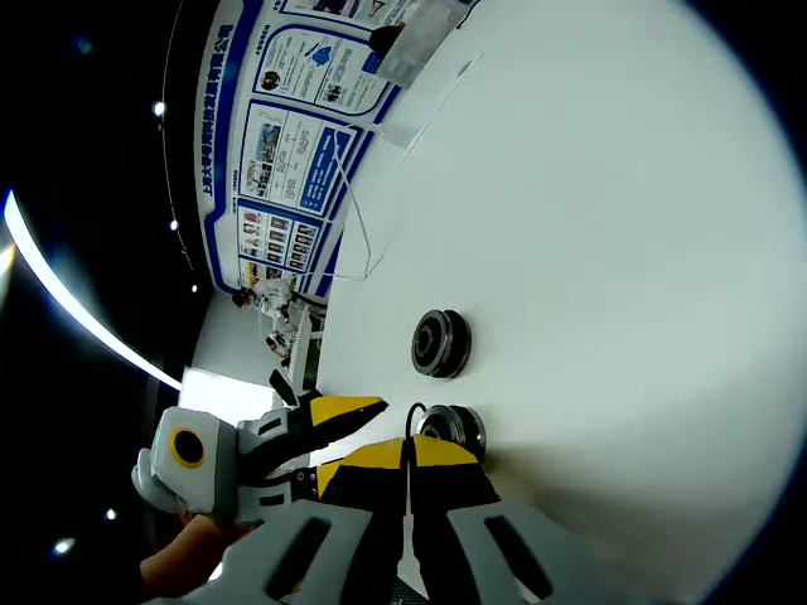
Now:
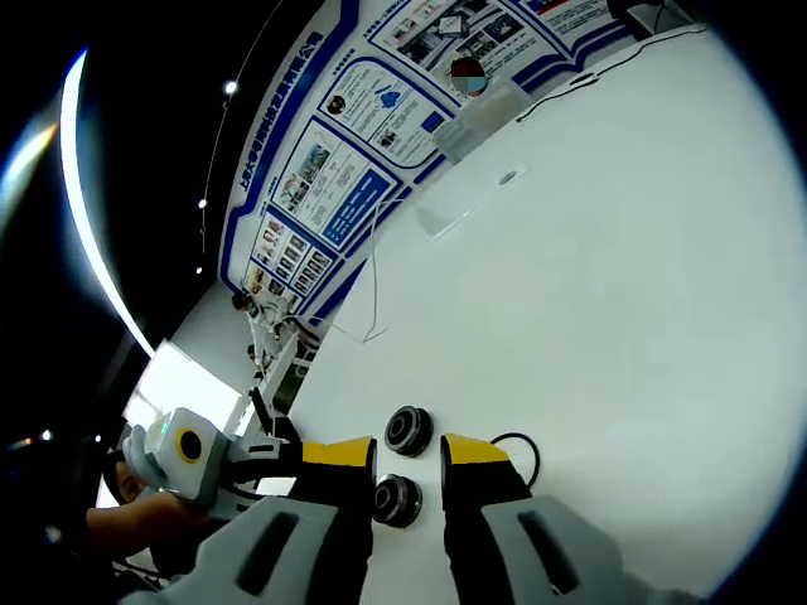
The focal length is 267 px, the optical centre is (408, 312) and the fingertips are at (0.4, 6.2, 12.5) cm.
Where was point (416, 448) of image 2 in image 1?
[456, 362]
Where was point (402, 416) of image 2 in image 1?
[427, 326]
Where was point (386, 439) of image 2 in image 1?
[414, 362]
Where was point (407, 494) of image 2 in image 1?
[462, 427]
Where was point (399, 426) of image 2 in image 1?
[426, 340]
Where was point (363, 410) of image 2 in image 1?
[385, 344]
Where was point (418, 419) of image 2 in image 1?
[447, 322]
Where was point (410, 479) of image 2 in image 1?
[461, 406]
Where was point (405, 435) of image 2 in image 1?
[437, 349]
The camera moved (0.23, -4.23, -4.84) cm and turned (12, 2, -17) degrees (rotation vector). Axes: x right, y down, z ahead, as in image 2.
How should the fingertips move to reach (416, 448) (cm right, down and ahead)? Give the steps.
Same point in image 1: (456, 362)
Lens distortion: too large to triangulate
Depth by eye ≈ 19.1 cm
Right of the camera ≈ 0.6 cm
Down from the camera ≈ 10.8 cm
Offset = (right, down, depth) - fingertips = (0.6, 10.8, 19.1) - (0.4, 6.2, 12.5) = (0.2, 4.6, 6.6) cm
Between the fingers? no
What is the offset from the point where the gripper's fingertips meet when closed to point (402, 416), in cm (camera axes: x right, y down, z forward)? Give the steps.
Same point in image 1: (427, 326)
Lens distortion: too large to triangulate
Depth by eye ≈ 21.0 cm
Right of the camera ≈ -0.5 cm
Down from the camera ≈ 8.7 cm
Offset = (right, down, depth) - fingertips = (-0.5, 8.7, 21.0) - (0.4, 6.2, 12.5) = (-0.9, 2.5, 8.5) cm
Between the fingers? no
